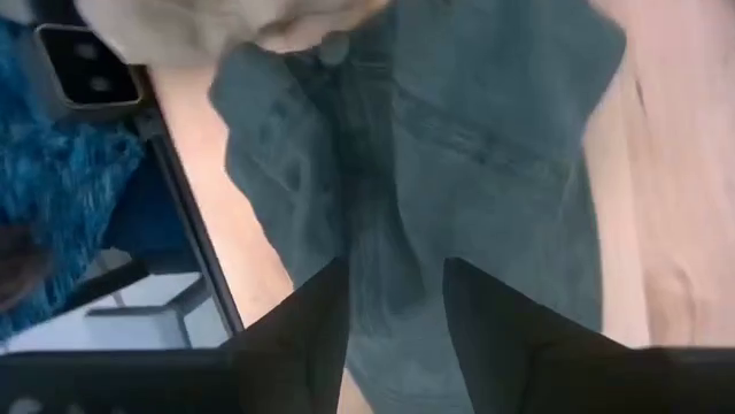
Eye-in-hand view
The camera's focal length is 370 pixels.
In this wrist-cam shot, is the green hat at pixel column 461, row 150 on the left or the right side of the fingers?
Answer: right
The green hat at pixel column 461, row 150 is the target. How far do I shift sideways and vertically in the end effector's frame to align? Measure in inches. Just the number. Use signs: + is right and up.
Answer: [1.2, 0.9]
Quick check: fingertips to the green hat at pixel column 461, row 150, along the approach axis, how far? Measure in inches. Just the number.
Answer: 2.3
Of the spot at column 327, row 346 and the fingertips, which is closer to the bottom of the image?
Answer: the spot at column 327, row 346
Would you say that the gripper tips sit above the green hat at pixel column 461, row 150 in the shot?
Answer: no
